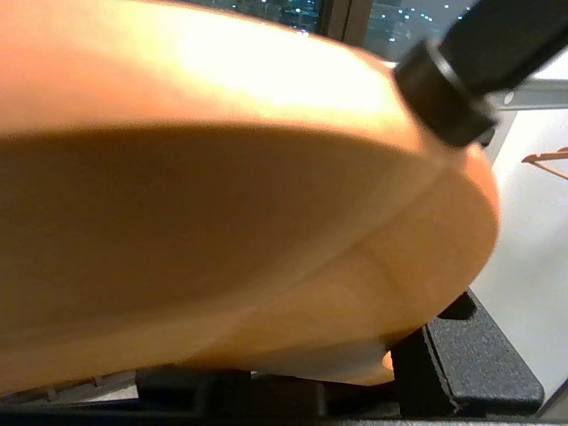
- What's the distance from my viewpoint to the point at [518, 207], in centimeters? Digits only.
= 148.3
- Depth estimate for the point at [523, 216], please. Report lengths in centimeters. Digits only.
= 147.8
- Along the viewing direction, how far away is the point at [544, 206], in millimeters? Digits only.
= 1404
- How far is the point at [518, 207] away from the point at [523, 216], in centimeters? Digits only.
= 4.0
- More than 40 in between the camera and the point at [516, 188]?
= yes
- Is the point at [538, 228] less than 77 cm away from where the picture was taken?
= no
